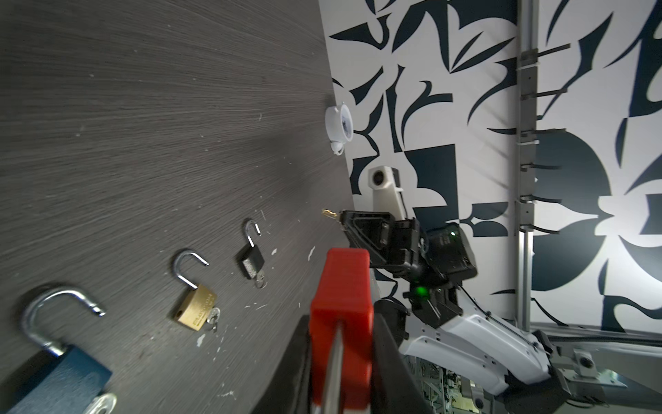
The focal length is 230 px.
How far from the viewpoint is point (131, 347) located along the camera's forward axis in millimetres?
187

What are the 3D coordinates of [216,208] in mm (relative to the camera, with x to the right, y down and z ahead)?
(-142, 11, 267)

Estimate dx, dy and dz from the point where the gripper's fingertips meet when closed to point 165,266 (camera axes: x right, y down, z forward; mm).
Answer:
(-160, 8, 119)

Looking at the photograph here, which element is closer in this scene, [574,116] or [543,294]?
[574,116]

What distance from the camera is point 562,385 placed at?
35.2 centimetres

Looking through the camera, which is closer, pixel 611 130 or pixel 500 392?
pixel 500 392

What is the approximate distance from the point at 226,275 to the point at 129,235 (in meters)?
0.108

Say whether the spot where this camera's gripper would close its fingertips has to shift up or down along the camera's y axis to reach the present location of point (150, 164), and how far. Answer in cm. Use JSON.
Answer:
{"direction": "up", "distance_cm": 7.9}

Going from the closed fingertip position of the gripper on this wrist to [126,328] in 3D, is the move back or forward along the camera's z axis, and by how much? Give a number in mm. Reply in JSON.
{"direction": "forward", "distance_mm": 90}

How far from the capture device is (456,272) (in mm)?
330

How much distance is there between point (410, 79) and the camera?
0.612 meters

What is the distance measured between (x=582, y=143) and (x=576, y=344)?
0.516m

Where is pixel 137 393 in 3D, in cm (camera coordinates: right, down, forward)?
(-16.4, 14.9, 18.8)

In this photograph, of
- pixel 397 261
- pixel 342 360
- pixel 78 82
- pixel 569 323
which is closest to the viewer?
pixel 342 360

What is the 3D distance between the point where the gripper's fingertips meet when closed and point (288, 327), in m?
0.325

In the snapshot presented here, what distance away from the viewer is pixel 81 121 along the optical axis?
0.553ft

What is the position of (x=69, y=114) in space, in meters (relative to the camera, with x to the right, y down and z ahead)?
(-0.191, -0.055, 0.163)

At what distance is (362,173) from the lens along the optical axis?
29.02 inches

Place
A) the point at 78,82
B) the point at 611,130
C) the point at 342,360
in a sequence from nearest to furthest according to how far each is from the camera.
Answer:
1. the point at 342,360
2. the point at 78,82
3. the point at 611,130

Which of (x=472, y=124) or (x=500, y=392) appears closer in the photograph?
(x=500, y=392)

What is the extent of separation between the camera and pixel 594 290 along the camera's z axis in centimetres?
61.1

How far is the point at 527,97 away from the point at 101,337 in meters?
0.754

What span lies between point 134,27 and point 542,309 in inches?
39.51

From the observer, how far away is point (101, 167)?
0.581 ft

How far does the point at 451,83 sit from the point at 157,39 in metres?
0.597

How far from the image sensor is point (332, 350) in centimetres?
6.8

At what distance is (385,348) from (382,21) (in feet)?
2.314
